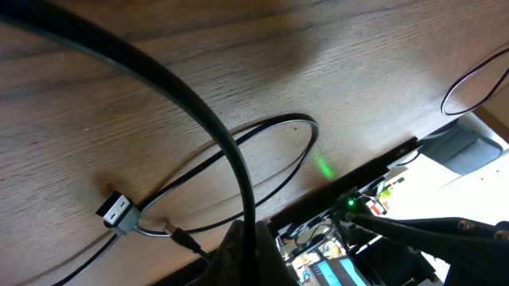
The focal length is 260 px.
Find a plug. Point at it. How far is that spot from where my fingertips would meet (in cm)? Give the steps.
Where the fingertips would meet: pixel (252, 234), depth ≈ 9.5 cm
Plug: pixel (119, 213), depth ≈ 12.4 cm
Ahead = object depth − fingertip depth = 12.4 − 9.5 = 2.9 cm
Right of the fingertips ≈ -6.4 cm
Down from the fingertips ≈ 0.0 cm
Straight-line distance = √(ahead² + right² + down²) = √(2.9² + (-6.4)² + 0.0²) = 7.0 cm
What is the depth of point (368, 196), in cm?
44.0
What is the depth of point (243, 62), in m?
0.092
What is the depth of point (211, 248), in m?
0.326
